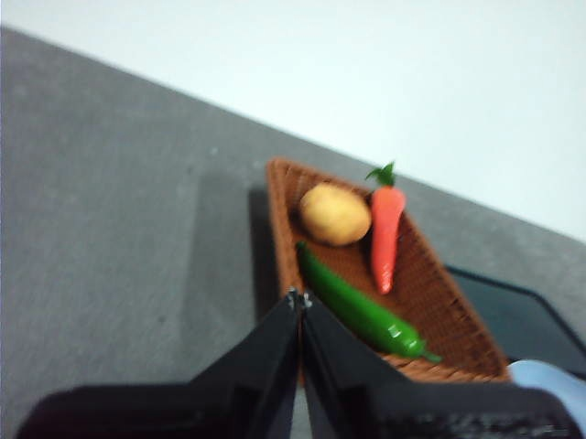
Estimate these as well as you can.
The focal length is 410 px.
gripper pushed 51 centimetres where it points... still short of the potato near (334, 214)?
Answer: nope
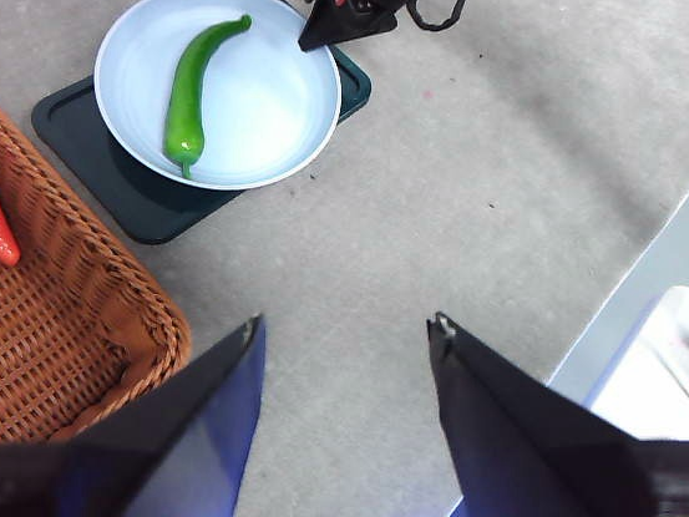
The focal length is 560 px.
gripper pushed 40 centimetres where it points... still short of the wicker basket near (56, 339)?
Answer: nope
